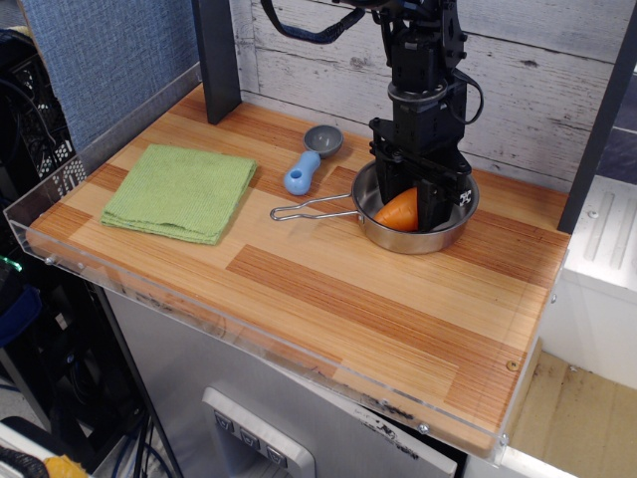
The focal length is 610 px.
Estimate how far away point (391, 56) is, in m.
0.413
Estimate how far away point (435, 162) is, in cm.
42.2
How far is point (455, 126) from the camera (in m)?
0.439
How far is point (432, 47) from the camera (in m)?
0.383
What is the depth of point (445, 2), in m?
0.360
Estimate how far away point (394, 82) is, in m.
0.411
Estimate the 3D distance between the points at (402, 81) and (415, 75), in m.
0.011
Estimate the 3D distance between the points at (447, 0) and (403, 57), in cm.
4.7
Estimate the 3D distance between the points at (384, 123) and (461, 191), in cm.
8.8
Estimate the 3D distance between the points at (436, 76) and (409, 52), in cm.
2.6
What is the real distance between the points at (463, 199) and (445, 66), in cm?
9.3
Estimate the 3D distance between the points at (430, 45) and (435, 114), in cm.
5.2
